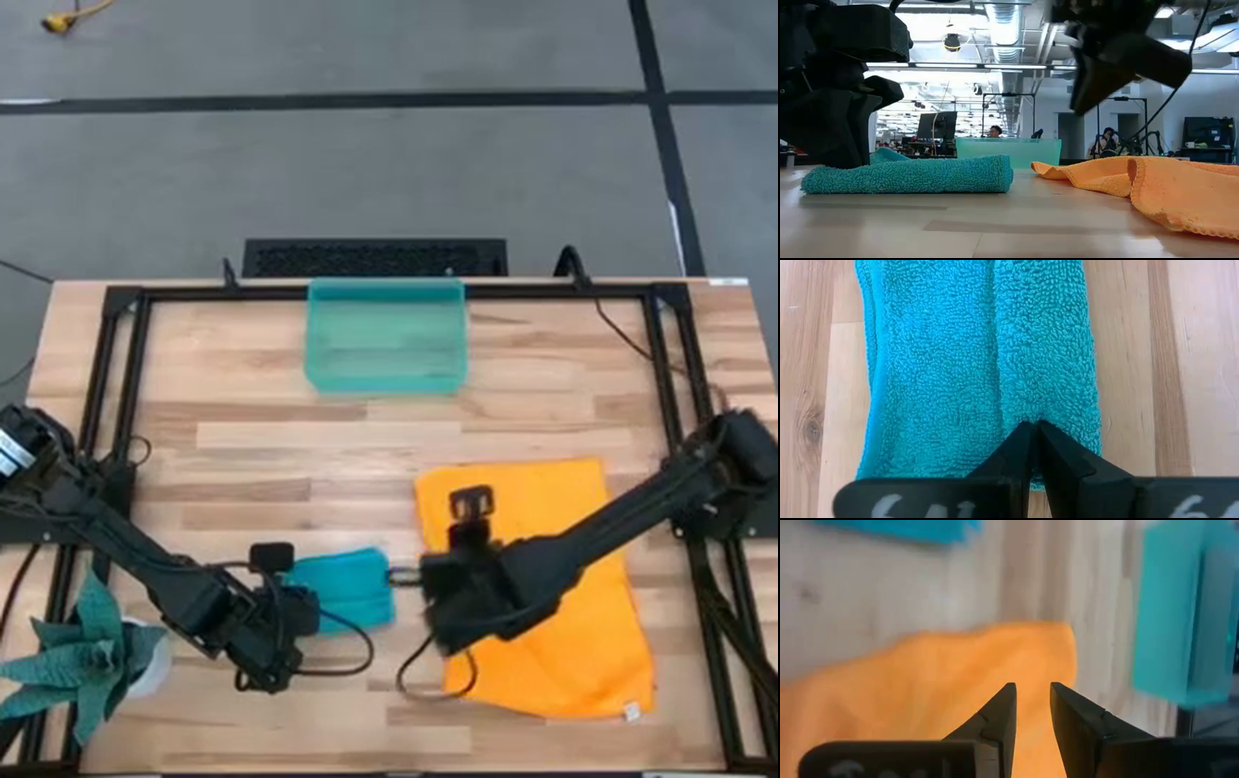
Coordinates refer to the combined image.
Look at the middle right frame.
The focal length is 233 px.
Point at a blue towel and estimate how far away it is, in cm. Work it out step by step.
Location: (1030, 414)
Edge pixels: (867, 369), (1094, 368)
Size in the image = sqrt((1094 - 867)^2 + (369 - 368)^2) = 227 px
Real size: about 11.4 cm
Depth = focal length * real size / size in the image = 233 * 11.4 / 227 = 11.7 cm
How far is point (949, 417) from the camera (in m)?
0.11
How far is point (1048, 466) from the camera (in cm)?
8.6
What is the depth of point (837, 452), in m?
0.13
